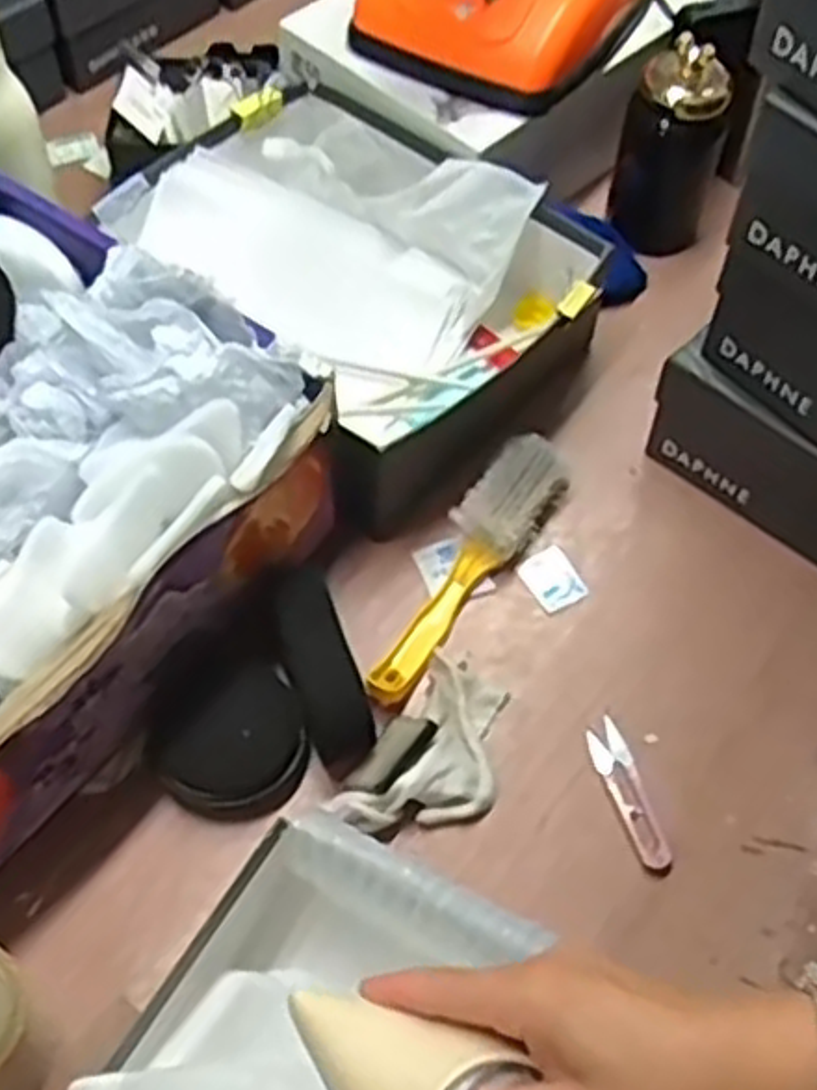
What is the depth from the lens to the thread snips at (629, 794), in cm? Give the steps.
Edges: (596, 725), (667, 873)
Physical size parallel to the image plane ≈ 10.1 cm
Apparent size = √((667 - 596)² + (873 - 725)²) = 164 px
Focal length ≈ 1130 px
Distance = focal length · physical size / apparent size = 1130 · 10.1 / 164 = 69.6 cm
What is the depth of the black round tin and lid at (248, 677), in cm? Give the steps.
Edges: (162, 786), (338, 614)
Physical size parallel to the image plane ≈ 14.9 cm
Apparent size = √((338 - 162)² + (786 - 614)²) = 246 px
Distance = focal length · physical size / apparent size = 1130 · 14.9 / 246 = 68.4 cm
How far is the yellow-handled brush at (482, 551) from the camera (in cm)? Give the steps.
Edges: (554, 446), (365, 688)
Physical size parallel to the image plane ≈ 20.7 cm
Apparent size = √((554 - 365)² + (688 - 446)²) = 307 px
Distance = focal length · physical size / apparent size = 1130 · 20.7 / 307 = 76.2 cm
